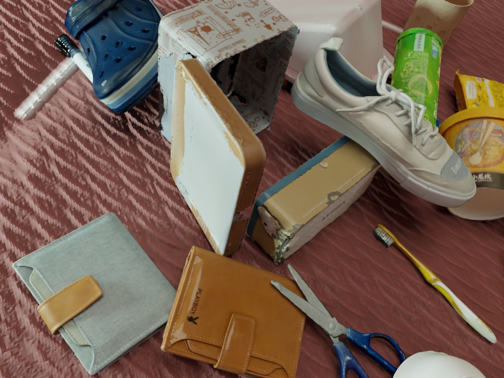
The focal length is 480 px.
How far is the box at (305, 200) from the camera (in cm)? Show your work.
Opposite edges: (254, 241), (365, 150)
Real span across the line of sight: about 16.6 cm
Span in pixels = sqrt((365 - 254)^2 + (241 - 150)^2) = 144 px
Depth = focal length * real span / span in pixels = 480 * 16.6 / 144 = 55.3 cm
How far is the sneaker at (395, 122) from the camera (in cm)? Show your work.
Opposite edges: (305, 63), (475, 192)
Real span across the line of sight: about 23.6 cm
Span in pixels = sqrt((475 - 305)^2 + (192 - 63)^2) = 213 px
Depth = focal length * real span / span in pixels = 480 * 23.6 / 213 = 53.2 cm
